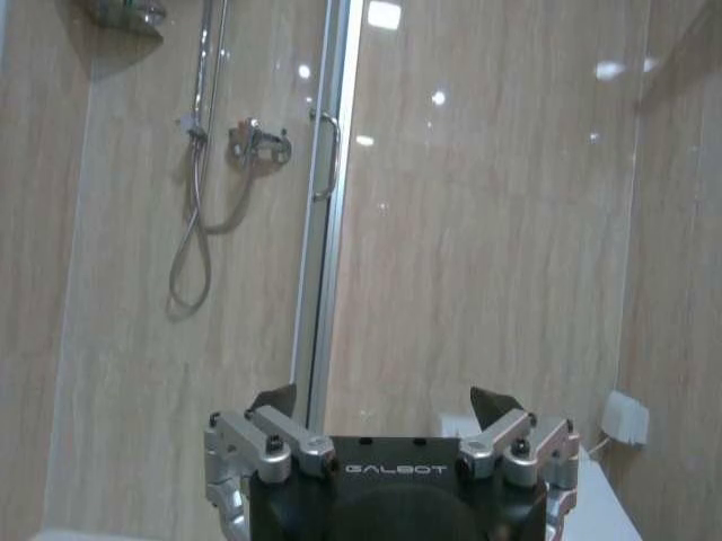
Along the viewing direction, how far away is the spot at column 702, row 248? It's about 109 cm away.
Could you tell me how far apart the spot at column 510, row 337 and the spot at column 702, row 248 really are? They're about 58 cm apart.
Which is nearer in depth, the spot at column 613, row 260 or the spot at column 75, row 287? The spot at column 75, row 287 is nearer the lens.
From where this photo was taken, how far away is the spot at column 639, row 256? 131 cm.
